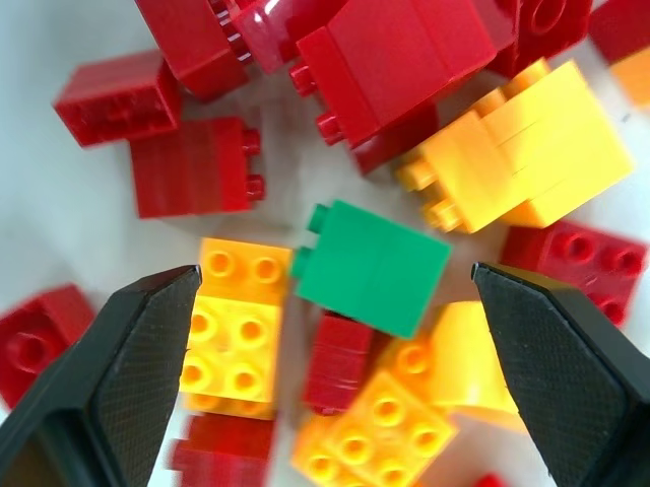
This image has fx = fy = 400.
Before I do anything, I need to know how wide the green block is. Answer in m.
0.037 m
Estimate the camera's range to the green block. Answer in m.
0.117 m
